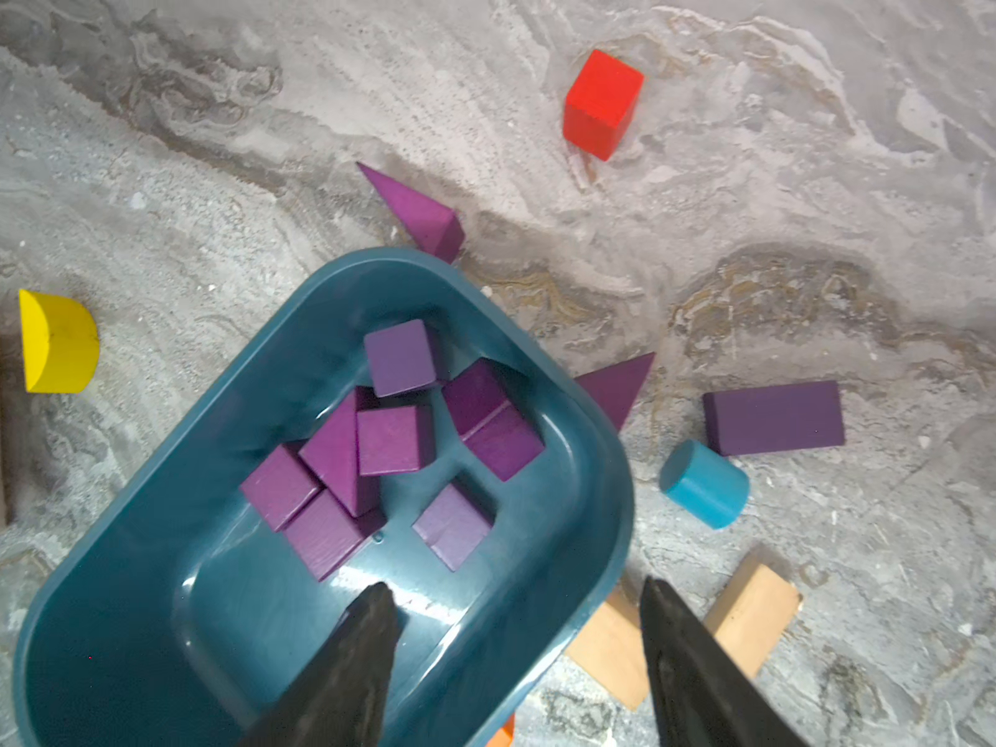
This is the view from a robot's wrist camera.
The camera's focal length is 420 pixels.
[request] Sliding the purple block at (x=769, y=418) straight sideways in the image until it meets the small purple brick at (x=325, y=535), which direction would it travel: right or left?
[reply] left
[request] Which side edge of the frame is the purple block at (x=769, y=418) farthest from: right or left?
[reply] left
